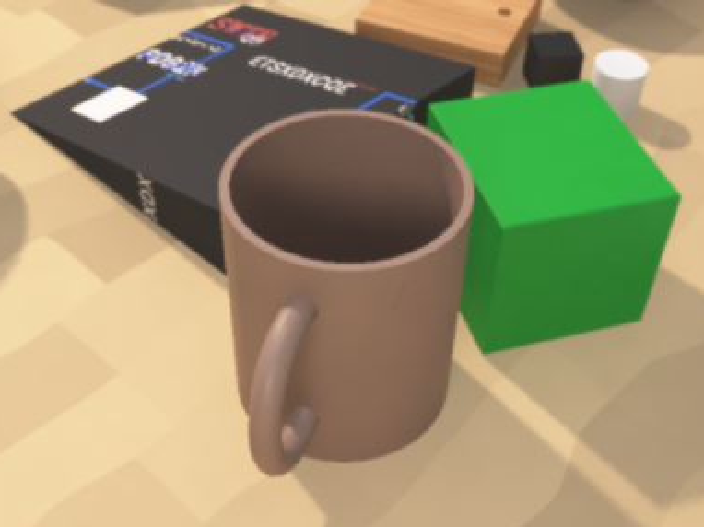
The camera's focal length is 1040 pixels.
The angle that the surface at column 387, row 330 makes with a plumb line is 0°.
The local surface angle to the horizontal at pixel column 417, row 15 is 0°.
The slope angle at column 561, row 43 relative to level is 0°.
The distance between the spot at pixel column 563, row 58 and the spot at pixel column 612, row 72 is 3 centimetres.
